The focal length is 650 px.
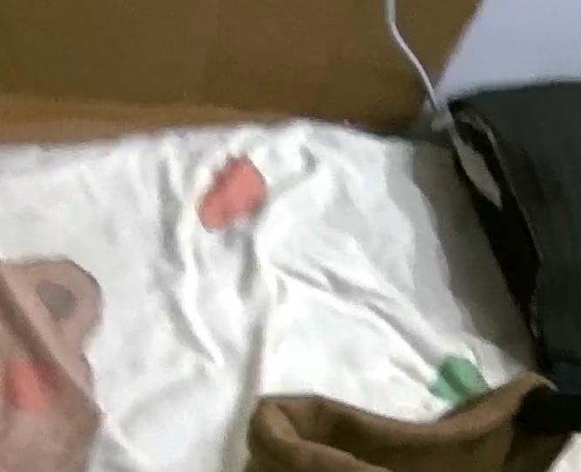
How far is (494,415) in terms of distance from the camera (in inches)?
8.41

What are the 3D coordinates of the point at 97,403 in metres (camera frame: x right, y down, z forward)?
(-0.112, 0.092, 0.355)

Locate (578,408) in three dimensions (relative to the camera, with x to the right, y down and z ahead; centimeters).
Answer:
(10.6, 6.0, 21.6)

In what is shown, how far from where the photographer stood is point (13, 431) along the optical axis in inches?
12.86

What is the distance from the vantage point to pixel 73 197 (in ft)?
1.496

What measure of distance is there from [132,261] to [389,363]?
19.0 cm

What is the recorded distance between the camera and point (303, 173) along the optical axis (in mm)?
533

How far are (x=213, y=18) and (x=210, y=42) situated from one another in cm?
2.6

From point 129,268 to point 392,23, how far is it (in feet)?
1.046

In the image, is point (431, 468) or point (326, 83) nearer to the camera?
point (431, 468)

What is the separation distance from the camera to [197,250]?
455 mm

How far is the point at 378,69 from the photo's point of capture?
0.614 meters

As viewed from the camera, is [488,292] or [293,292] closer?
[293,292]

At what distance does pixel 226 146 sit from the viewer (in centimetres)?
53.6

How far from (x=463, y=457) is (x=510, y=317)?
1.076 ft

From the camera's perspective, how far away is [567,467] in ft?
1.409

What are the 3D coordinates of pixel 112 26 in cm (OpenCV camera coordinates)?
(-15.3, -18.9, 53.4)

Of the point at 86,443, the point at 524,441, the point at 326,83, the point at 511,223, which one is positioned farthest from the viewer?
the point at 326,83

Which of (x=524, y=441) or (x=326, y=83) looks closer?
(x=524, y=441)

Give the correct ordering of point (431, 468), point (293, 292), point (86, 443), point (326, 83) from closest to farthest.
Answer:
point (431, 468) → point (86, 443) → point (293, 292) → point (326, 83)

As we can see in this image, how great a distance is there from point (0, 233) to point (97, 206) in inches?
2.92

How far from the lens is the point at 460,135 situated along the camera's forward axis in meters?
0.610

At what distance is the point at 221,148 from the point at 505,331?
0.274 meters
